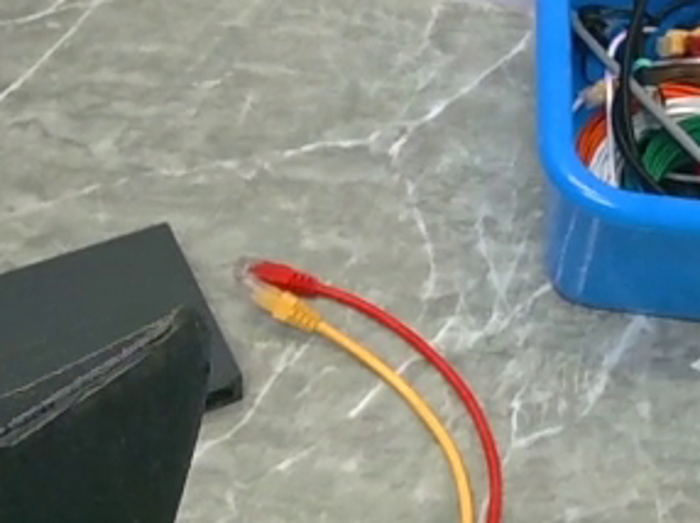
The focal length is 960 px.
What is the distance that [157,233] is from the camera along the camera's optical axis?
20.22 inches

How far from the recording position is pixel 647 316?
0.535 metres

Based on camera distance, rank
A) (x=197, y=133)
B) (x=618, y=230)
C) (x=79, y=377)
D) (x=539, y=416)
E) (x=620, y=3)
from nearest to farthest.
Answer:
(x=79, y=377)
(x=618, y=230)
(x=539, y=416)
(x=197, y=133)
(x=620, y=3)

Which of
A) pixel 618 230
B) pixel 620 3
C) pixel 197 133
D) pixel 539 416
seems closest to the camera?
pixel 618 230

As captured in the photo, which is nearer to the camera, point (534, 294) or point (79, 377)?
point (79, 377)

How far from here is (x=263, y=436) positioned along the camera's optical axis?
0.480m

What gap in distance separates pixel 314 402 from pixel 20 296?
0.148 meters

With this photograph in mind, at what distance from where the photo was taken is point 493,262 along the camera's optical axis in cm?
54.9

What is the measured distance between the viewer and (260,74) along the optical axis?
62.2 centimetres

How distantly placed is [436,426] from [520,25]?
0.324 m

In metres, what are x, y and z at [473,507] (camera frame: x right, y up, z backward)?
(0.060, -0.119, -0.464)

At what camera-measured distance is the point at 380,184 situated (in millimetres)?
577

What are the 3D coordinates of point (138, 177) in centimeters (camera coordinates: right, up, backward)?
(-11.7, 4.8, -56.7)

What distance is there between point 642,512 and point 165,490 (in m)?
0.381

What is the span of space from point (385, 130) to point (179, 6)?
16.6 cm

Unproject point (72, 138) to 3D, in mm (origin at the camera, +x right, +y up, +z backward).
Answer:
(-156, 71, -579)

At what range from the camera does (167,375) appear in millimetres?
140

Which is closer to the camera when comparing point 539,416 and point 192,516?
point 192,516

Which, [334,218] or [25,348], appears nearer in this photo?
[25,348]

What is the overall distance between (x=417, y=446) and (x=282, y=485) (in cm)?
6.8

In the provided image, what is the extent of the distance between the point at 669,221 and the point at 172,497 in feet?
1.057

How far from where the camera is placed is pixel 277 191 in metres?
0.568

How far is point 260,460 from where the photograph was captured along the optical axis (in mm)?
472
